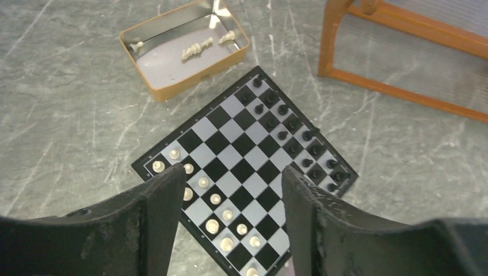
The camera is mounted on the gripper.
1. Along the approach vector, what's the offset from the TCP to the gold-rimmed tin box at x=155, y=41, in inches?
13.4 in along the approach axis.
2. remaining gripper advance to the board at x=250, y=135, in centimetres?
The board at x=250, y=135 is 19.8 cm ahead.
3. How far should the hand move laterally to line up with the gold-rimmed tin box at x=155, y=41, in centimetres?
Estimate: 15.8 cm left.
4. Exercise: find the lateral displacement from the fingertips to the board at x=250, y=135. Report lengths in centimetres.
From here, 1.6 cm right.
